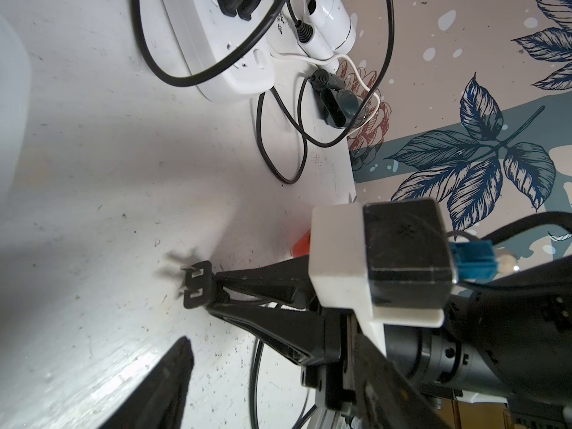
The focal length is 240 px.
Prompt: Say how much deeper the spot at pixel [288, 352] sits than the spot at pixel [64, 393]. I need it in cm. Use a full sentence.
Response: Measured from the camera, the spot at pixel [288, 352] sits behind the spot at pixel [64, 393] by 4.9 centimeters.

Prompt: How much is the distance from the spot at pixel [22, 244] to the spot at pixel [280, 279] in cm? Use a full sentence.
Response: A string stretched from the spot at pixel [22, 244] to the spot at pixel [280, 279] would measure 12.9 centimeters.

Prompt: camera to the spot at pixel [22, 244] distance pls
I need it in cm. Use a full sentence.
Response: The photo places the spot at pixel [22, 244] at a depth of 9.5 centimeters.

